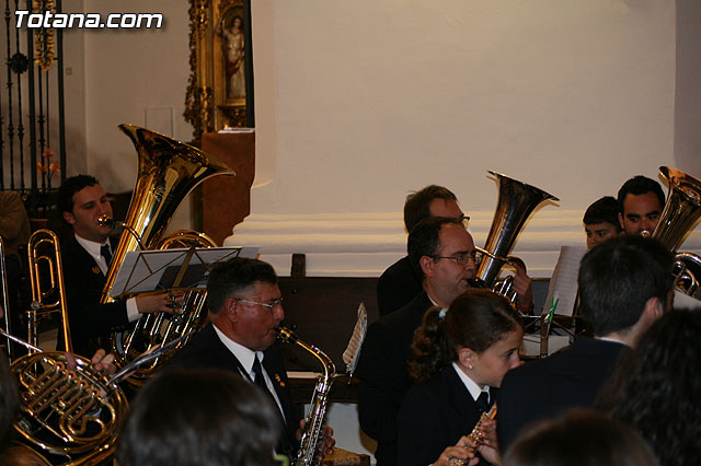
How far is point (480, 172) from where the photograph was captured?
36.3 feet

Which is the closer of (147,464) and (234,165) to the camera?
(147,464)

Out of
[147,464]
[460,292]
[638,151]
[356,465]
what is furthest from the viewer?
[638,151]

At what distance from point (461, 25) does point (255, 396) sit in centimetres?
829

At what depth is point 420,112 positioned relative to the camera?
36.5 ft

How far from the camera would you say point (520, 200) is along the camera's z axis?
957 centimetres

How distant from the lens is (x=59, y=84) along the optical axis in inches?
771

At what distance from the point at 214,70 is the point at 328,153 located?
13677 millimetres

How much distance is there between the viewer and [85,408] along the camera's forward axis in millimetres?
7699

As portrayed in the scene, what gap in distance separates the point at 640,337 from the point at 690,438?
12.6 inches

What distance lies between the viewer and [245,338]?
6652 millimetres

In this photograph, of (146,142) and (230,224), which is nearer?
(146,142)

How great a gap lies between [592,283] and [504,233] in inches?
174

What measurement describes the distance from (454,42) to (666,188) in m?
1.47

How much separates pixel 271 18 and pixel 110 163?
14428 mm

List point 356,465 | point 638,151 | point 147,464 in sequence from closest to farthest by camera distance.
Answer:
point 147,464, point 356,465, point 638,151

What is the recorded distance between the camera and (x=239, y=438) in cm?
278

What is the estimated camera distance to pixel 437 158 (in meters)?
11.1

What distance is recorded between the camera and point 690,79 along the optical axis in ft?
36.3

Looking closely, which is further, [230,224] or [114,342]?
[230,224]

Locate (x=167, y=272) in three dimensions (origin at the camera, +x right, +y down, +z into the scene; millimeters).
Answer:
(-785, 171, 8266)

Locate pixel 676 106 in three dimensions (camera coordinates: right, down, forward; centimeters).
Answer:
(186, -72, 1102)

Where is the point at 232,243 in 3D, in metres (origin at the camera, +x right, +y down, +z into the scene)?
(-0.68, 0.06, 11.09)
